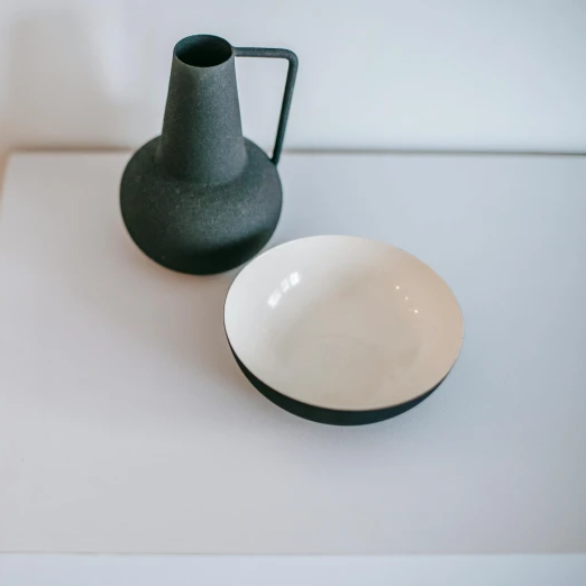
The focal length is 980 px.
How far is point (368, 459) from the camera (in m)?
0.773
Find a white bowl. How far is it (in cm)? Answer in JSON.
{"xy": [342, 328], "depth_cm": 85.8}
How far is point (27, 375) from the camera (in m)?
0.820
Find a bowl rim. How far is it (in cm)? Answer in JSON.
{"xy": [349, 238], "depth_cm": 87.0}
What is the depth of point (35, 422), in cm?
79.4
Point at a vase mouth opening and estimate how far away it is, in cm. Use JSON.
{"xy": [203, 51], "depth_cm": 80.5}
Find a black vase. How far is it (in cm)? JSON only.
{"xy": [205, 167], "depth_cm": 82.2}
